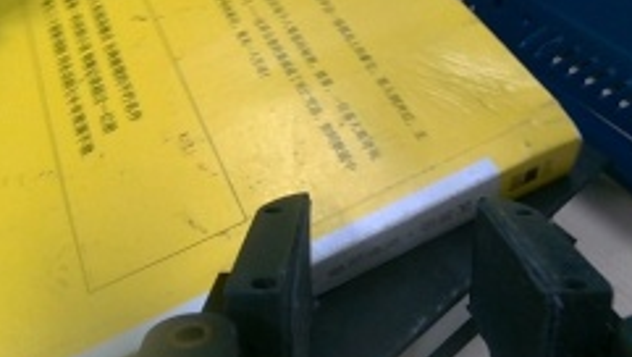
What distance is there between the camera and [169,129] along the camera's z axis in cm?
11.7

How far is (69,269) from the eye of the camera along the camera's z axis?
0.10 meters

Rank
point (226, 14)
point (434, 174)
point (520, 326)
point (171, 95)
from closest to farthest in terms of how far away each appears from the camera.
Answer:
1. point (520, 326)
2. point (434, 174)
3. point (171, 95)
4. point (226, 14)

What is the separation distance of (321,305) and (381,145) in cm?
3.7

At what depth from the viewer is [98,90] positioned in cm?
13.2

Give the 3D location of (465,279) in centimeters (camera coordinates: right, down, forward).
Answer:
(3.0, 2.0, 11.3)

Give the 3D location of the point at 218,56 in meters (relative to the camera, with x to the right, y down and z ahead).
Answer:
(-0.022, -0.028, 0.133)

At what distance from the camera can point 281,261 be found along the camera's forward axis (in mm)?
73

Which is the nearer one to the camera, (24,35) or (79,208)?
(79,208)

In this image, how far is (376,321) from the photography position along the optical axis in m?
0.11

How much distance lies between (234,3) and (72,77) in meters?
0.04

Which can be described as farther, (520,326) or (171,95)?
(171,95)

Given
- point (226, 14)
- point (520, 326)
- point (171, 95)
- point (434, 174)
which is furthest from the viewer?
point (226, 14)

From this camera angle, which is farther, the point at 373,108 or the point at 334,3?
the point at 334,3

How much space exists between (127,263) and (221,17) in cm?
7.4

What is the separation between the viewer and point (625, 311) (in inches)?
5.69

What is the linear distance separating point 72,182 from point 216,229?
3.3cm

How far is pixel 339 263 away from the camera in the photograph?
0.369ft

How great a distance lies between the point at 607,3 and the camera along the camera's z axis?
150mm

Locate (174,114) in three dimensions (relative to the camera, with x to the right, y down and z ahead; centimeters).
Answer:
(-2.9, -1.3, 12.1)

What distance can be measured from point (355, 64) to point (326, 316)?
2.07 inches

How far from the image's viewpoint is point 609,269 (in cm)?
15.2
